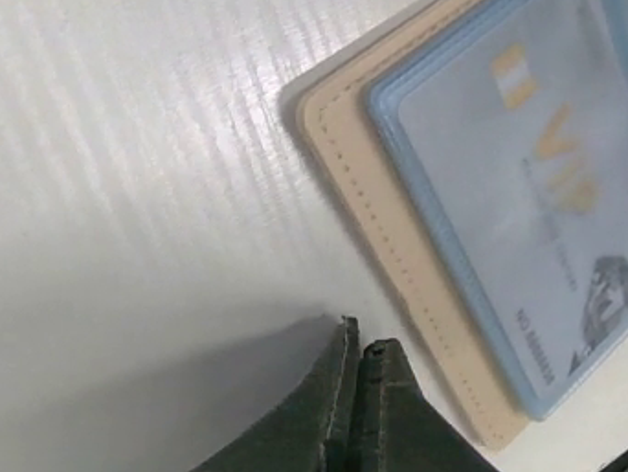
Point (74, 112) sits 4.7 inches from the camera.
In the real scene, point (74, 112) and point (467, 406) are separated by 4.2 inches, point to point.
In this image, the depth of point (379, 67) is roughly 5.3 inches.
